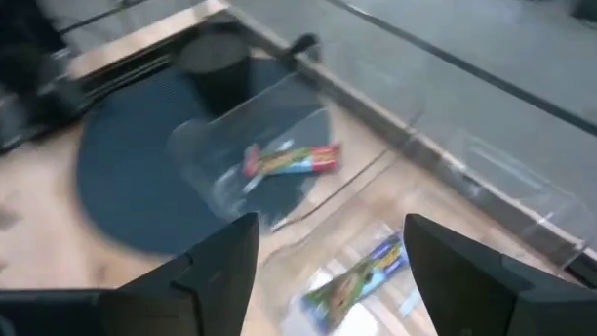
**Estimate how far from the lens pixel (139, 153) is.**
472 mm

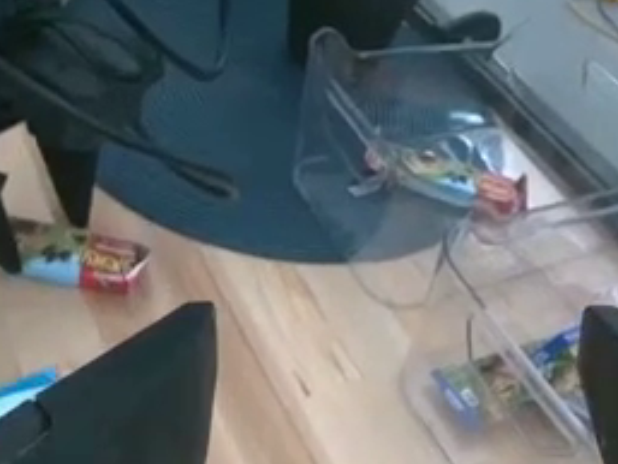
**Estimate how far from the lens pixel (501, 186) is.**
594 mm

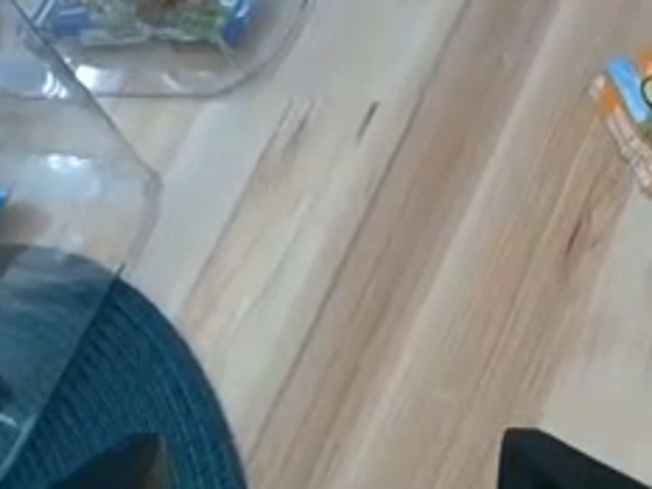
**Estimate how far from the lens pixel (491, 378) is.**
235 mm

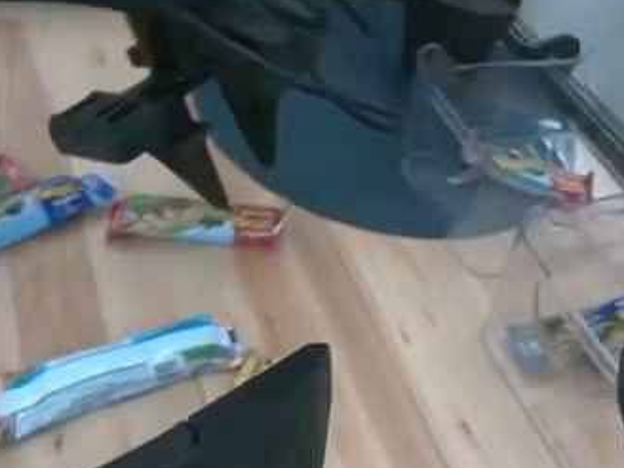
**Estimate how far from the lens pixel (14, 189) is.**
461 mm

